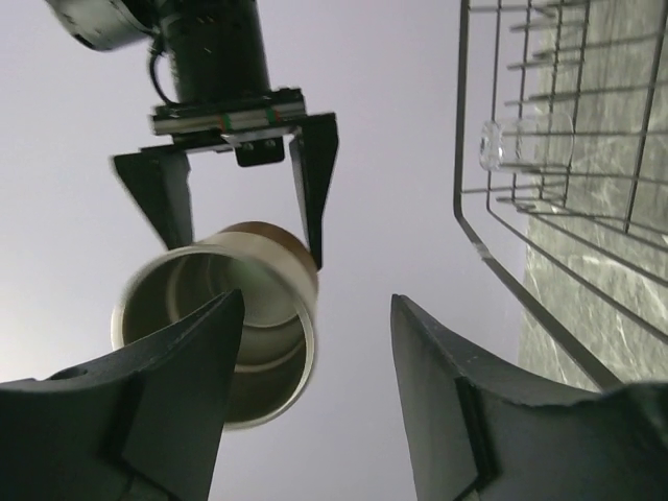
**Question:** Depth of pixel column 251, row 360 from the viewer? [cm] Round it. Reply in plain English.
**Answer:** That's 19 cm.

**Question:** Depth of pixel column 586, row 220 from the viewer? [cm] Round it. Reply in plain English.
**Answer:** That's 40 cm.

**Question:** Depth of pixel column 149, row 468 from the viewer? [cm] Round it. Reply in plain English.
**Answer:** That's 8 cm.

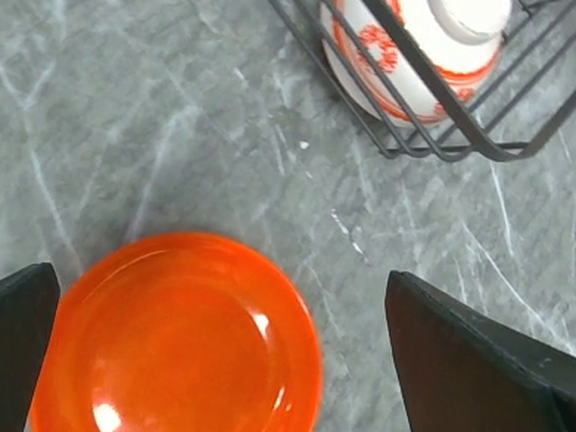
**Question:** Depth of pixel column 246, row 264 from the viewer? [cm] Round it. Reply in plain English.
**Answer:** That's 31 cm.

**Question:** Depth of pixel column 560, row 323 from the viewer? [cm] Round it. Reply in plain English.
**Answer:** That's 43 cm.

**Question:** Depth of pixel column 133, row 25 from the viewer? [cm] Round it. Reply in plain English.
**Answer:** That's 30 cm.

